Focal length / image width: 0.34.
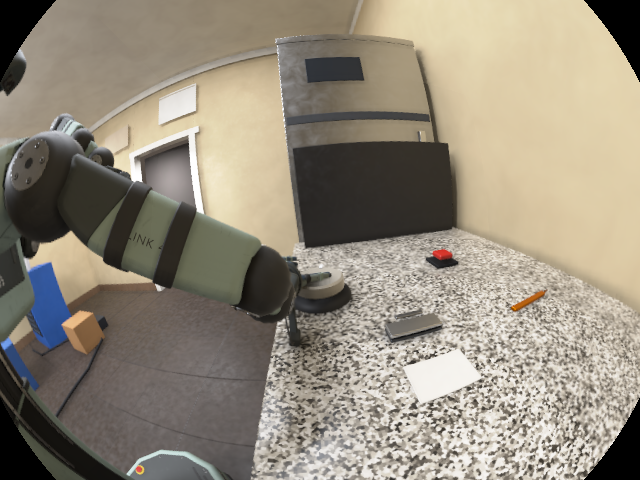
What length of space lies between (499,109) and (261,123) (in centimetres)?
230.8

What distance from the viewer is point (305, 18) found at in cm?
138.6

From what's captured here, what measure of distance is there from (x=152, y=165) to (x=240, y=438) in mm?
3317

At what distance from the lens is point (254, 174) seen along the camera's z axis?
229.8 centimetres

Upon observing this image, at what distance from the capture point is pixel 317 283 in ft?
1.326

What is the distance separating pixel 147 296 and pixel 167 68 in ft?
10.334

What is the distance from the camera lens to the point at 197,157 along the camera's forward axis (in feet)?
7.148

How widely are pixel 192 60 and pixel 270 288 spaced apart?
3.109 meters

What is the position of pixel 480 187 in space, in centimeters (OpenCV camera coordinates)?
(64.1, -21.0, 67.5)

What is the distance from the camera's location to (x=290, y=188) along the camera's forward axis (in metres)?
2.362

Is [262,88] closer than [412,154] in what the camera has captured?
No

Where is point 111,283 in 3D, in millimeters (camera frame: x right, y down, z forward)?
(-3782, 789, 2531)

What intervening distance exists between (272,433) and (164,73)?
11.263ft

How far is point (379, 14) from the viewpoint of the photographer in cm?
93.3

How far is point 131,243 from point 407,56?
1.266 m

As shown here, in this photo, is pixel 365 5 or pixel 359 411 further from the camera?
pixel 365 5

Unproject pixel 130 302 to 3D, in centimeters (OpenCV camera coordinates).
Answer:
(-275.1, 90.7, 216.8)

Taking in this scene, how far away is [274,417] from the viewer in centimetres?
17.9

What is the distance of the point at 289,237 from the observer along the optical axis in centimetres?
250.1

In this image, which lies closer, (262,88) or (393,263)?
(393,263)

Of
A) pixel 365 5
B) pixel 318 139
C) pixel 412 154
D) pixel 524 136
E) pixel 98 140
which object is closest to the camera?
pixel 524 136

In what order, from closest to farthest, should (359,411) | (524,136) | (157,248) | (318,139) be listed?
(157,248) → (359,411) → (524,136) → (318,139)

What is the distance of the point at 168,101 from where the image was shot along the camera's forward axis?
1.908 metres
